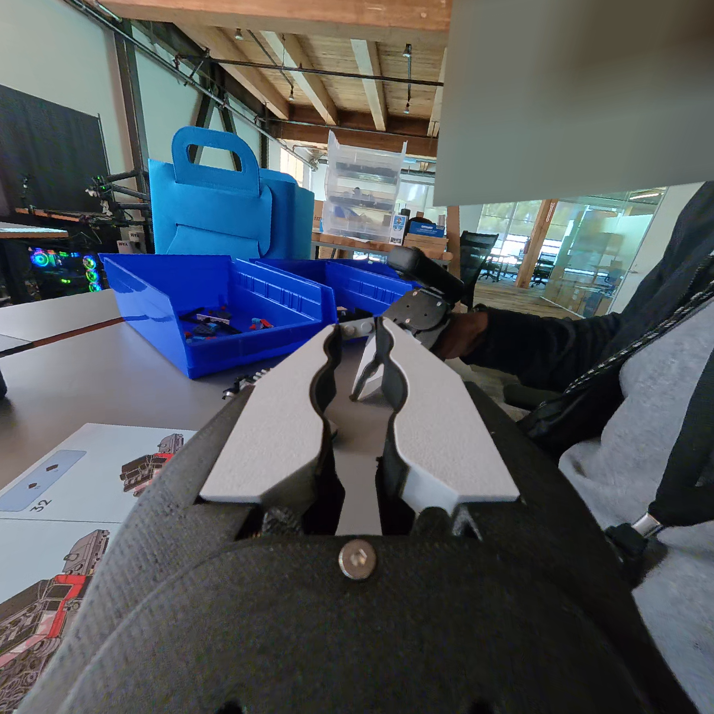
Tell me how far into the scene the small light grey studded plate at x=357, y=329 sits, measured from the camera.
13.9cm
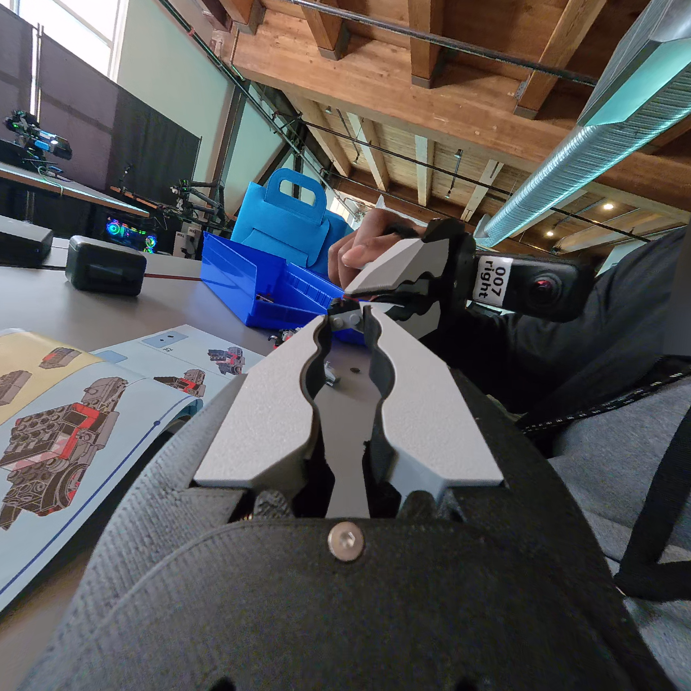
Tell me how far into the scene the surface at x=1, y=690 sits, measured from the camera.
9.1cm
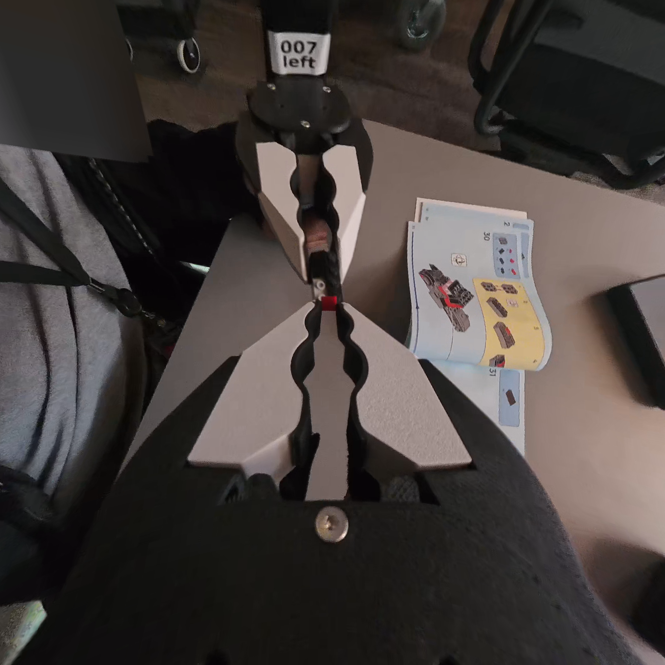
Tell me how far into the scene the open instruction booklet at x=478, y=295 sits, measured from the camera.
27.9cm
